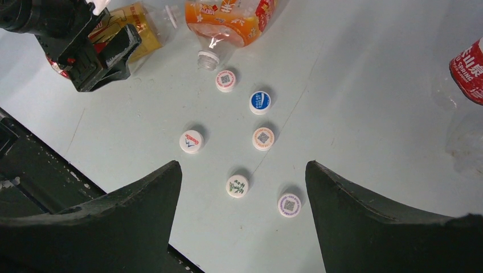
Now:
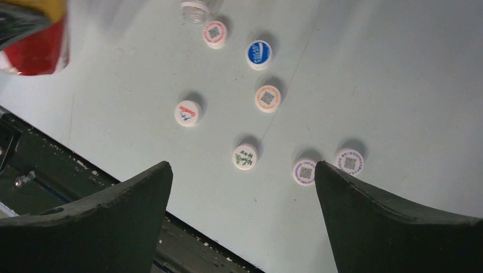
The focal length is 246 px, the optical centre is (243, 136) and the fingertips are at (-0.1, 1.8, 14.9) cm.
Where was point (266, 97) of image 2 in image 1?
[262, 137]
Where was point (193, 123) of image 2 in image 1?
[195, 150]
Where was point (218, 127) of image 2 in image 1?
[216, 157]
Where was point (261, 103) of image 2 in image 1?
[257, 141]
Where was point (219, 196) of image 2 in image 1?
[208, 220]
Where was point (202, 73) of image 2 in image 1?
[209, 110]
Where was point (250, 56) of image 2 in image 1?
[253, 102]
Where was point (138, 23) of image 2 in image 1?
[159, 60]
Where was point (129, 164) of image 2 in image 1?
[124, 181]
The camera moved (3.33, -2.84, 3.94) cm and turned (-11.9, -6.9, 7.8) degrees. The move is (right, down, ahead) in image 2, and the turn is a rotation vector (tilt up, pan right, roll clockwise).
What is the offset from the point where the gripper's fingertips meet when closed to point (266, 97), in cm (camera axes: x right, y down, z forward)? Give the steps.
Same point in image 1: (262, 137)
Lens distortion: small
With the camera's turn undone = (262, 137) rotated by (11.9, 6.9, -7.8) degrees = (289, 80)
Shift in x = 289 - 266 = 23 px
Pixels from centre = 289 - 243 = 46 px
Depth = (focal length * move right - pixels from centre * move ahead) / shift = (246 * 3.33 - 46 * 3.94) / 23 = (819.18 - 181.24) / 23 = 637.94 / 23 = 27.7 cm
Right of the camera = (x - centre x) * depth / focal length = (266 - 243) * 27.7 / 246 = 2.6 cm
Down from the camera = (y - centre y) * depth / focal length = (97 - 136) * 27.7 / 246 = -4.4 cm
Offset = (right, down, depth) - fingertips = (2.6, -4.4, 27.7) - (-0.1, 1.8, 14.9) = (2.7, -6.2, 12.8) cm
Between the fingers? no
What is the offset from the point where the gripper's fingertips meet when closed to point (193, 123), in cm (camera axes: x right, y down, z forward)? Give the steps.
Same point in image 1: (195, 150)
Lens distortion: small
With the camera's turn undone = (195, 150) rotated by (11.9, 6.9, -7.8) degrees = (224, 103)
Shift in x = 224 - 193 = 31 px
Pixels from centre = 224 - 243 = -19 px
Depth = (focal length * move right - pixels from centre * move ahead) / shift = (246 * 3.33 - (-19) * 3.94) / 31 = (819.18 - (-74.86)) / 31 = 894.04 / 31 = 28.8 cm
Right of the camera = (x - centre x) * depth / focal length = (193 - 243) * 28.8 / 246 = -5.9 cm
Down from the camera = (y - centre y) * depth / focal length = (123 - 136) * 28.8 / 246 = -1.5 cm
Offset = (right, down, depth) - fingertips = (-5.9, -1.5, 28.8) - (-0.1, 1.8, 14.9) = (-5.8, -3.3, 13.9) cm
Between the fingers? no
